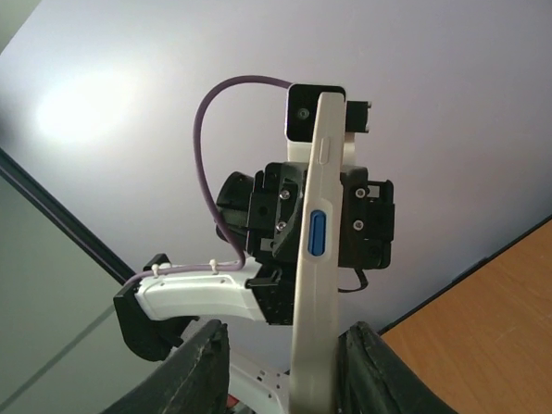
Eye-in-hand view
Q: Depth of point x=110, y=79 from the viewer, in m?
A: About 0.699 meters.
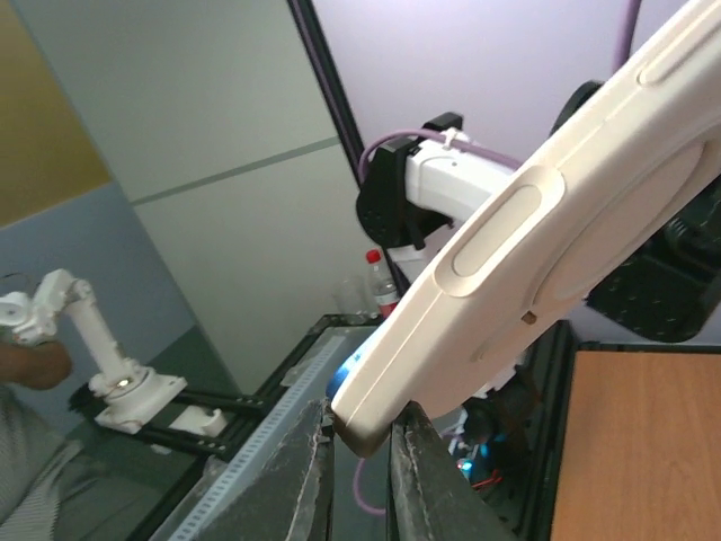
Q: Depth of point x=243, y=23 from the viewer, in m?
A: About 0.902 meters.
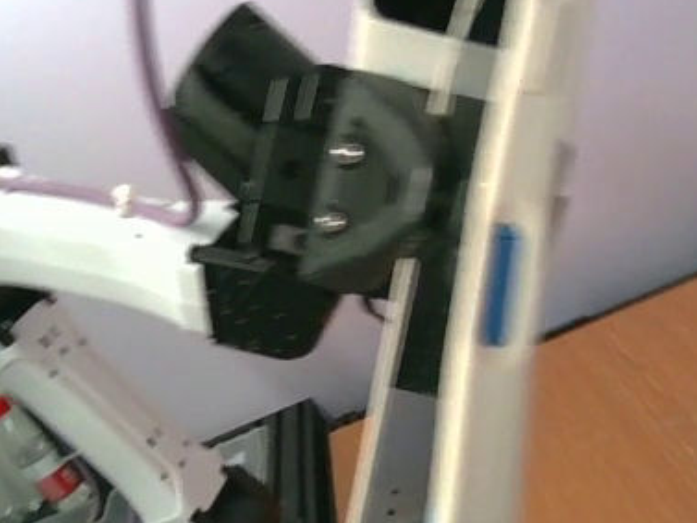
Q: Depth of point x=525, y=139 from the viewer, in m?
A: About 0.117 meters.
